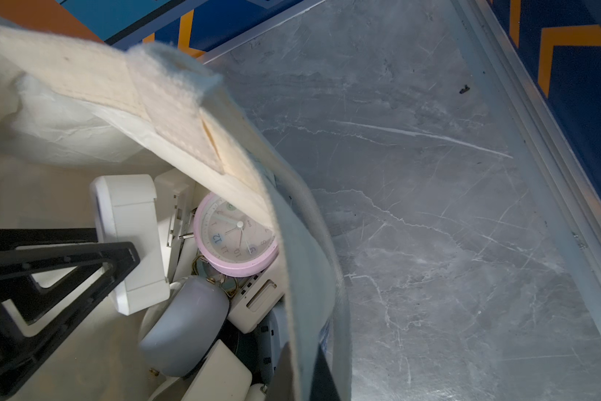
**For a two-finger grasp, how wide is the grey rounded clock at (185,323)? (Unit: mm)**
Roughly 53mm.

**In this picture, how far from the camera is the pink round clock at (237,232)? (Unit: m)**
Roughly 0.253m.

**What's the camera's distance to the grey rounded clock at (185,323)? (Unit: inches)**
Roughly 9.0in.

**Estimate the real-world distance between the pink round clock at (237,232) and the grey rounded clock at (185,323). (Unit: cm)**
Roughly 9.1cm.

